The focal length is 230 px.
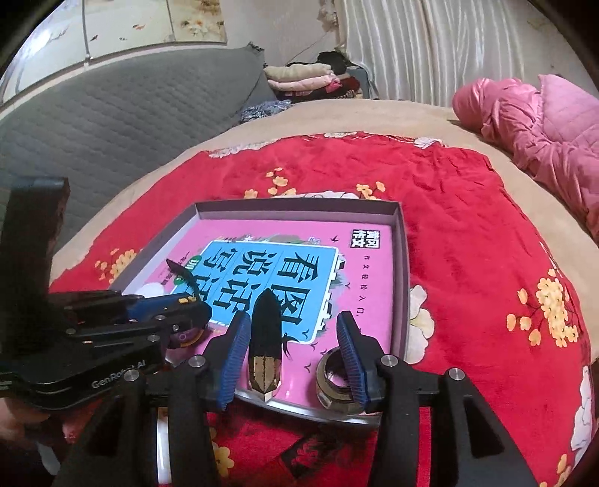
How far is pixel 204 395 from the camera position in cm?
6.3

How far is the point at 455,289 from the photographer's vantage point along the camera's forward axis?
0.583ft

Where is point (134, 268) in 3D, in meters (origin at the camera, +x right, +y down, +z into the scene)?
(-0.209, 0.015, 0.249)

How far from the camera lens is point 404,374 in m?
0.068

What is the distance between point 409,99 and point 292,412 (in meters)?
2.851

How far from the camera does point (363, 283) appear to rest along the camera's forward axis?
201mm

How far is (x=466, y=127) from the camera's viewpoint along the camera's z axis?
0.628 metres

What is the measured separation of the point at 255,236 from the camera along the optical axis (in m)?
0.285

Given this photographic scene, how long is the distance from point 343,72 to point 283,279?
95.23 inches

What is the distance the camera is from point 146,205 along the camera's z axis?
17.63 inches

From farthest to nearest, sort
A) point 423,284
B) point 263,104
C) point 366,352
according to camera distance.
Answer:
point 263,104
point 423,284
point 366,352

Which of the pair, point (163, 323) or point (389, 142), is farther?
point (389, 142)

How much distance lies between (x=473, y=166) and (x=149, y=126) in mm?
1074

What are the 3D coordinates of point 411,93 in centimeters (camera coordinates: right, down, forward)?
(127.1, -178.2, 181.0)

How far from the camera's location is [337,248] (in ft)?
0.796

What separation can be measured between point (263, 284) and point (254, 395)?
115 millimetres

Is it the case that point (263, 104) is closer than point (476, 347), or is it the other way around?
point (476, 347)
